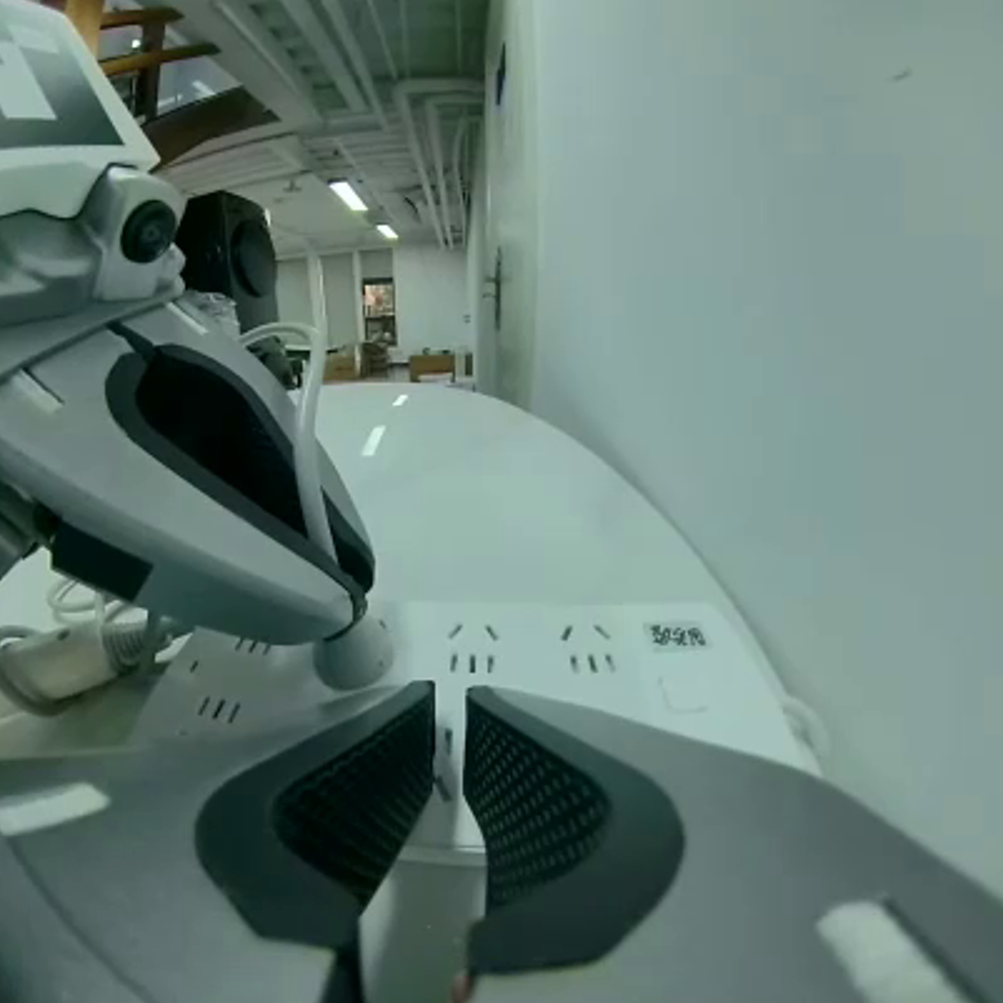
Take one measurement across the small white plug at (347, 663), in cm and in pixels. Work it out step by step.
Real size ~ 2.9 cm
Opposite edges: (324, 679), (391, 634)
Apparent size = sqrt((391 - 324)**2 + (679 - 634)**2) = 81 px
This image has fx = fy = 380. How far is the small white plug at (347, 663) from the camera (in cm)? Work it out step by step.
Depth = focal length * real size / apparent size = 380 * 2.9 / 81 = 13.6 cm
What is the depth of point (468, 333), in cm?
401.0
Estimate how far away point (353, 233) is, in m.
3.565
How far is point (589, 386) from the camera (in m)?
0.443
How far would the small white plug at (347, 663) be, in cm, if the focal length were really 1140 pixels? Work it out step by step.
Depth = focal length * real size / apparent size = 1140 * 2.9 / 81 = 40.8 cm
